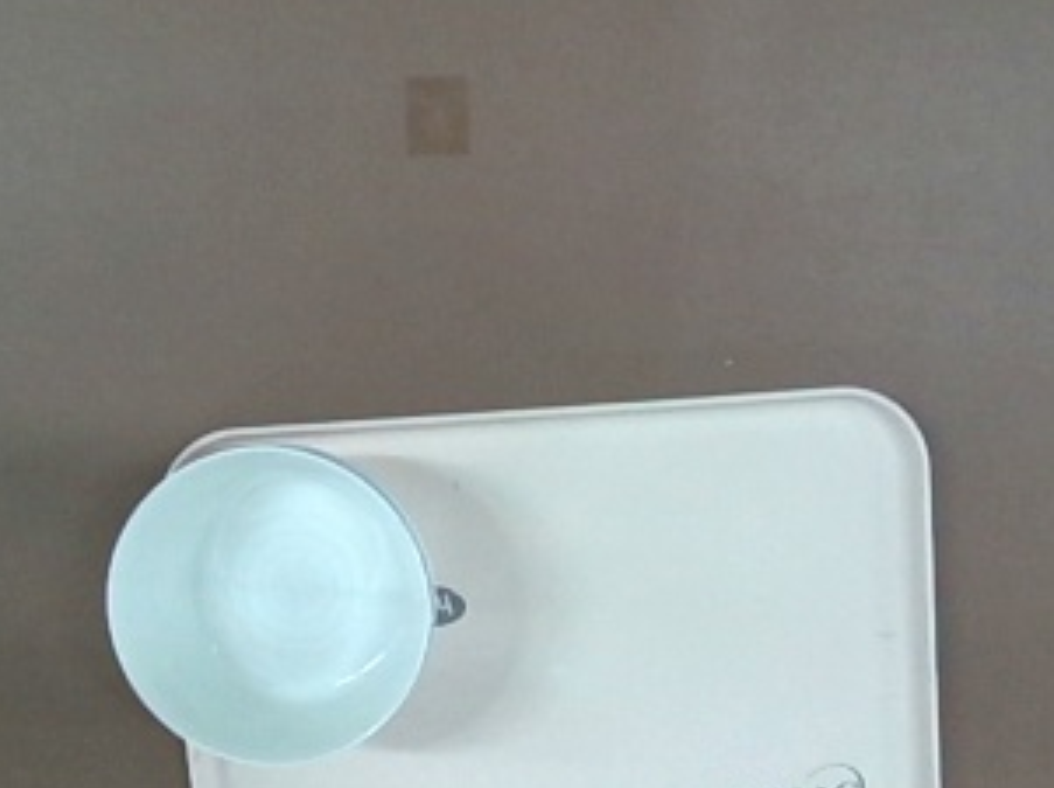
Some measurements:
Q: I'd like the distance from the camera to the tray at 660,667. A rough figure will do.
A: About 558 mm from the camera.
Q: the white cup at 278,597, width
A rough figure will do.
A: It measures about 121 mm.
